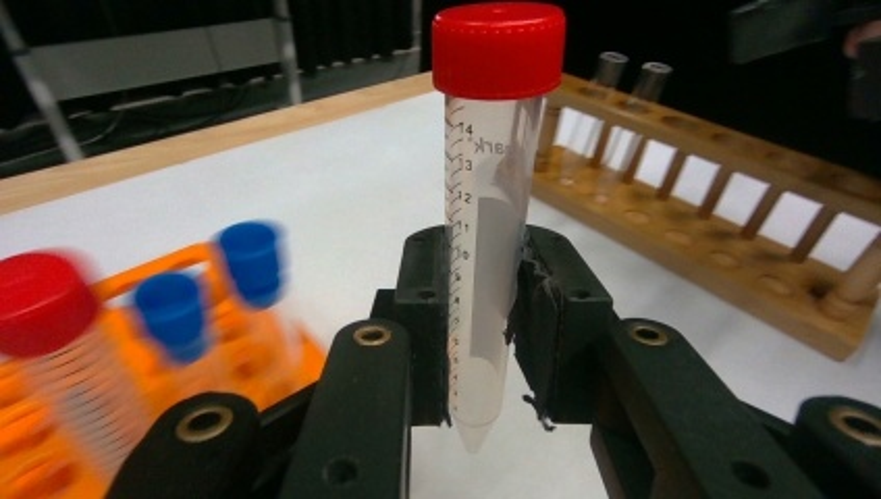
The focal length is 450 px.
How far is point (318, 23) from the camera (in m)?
2.120
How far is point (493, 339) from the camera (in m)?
0.092
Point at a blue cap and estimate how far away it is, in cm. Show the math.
Pixel: (167, 294)
Opposite edges: (156, 274), (197, 358)
Size in pixels = sqrt((197 - 156)^2 + (358 - 274)^2) = 93 px
Physical size: about 2.3 cm
Depth = focal length * physical size / size in pixels = 450 * 2.3 / 93 = 11.1 cm
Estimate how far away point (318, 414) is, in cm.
5.4
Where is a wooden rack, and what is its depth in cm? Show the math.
Pixel: (811, 298)
Opposite edges: (677, 271), (749, 137)
Size in pixels = sqrt((749 - 677)^2 + (271 - 137)^2) = 152 px
Physical size: about 8.8 cm
Depth = focal length * physical size / size in pixels = 450 * 8.8 / 152 = 26.1 cm
